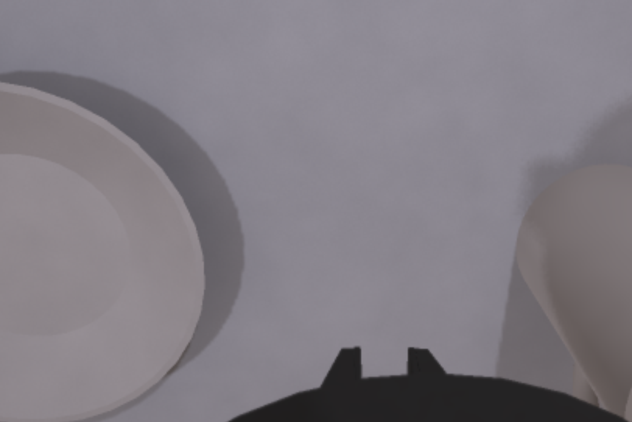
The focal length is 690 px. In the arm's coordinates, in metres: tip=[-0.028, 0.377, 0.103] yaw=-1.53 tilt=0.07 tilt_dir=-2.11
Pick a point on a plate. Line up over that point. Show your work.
Plate: at (17, 254)
Going straight down, the gripper lands at: (344, 155)
Offset right in the picture: about -0.129 m
Offset up in the picture: about -0.039 m
Picture right, in the arm's axes = (cos(yaw), sin(yaw)) = (cos(-1.53), sin(-1.53)) = (0.041, -0.999)
Picture up, in the arm's axes = (-sin(yaw), cos(yaw)) = (0.999, 0.041)
Move = offset right * picture right + offset up * picture up = -0.129 * (0.041, -0.999) + (-0.039) * (0.999, 0.041) = (-0.044, 0.127) m
New position = tip + move = (-0.028, 0.377) + (-0.044, 0.127) = (-0.072, 0.504) m
Distance to move = sqrt((-0.044)^2 + 0.127^2) = 0.134 m
Lined up to begin with (within 0.02 m)? 0.134 >= 0.02, so no
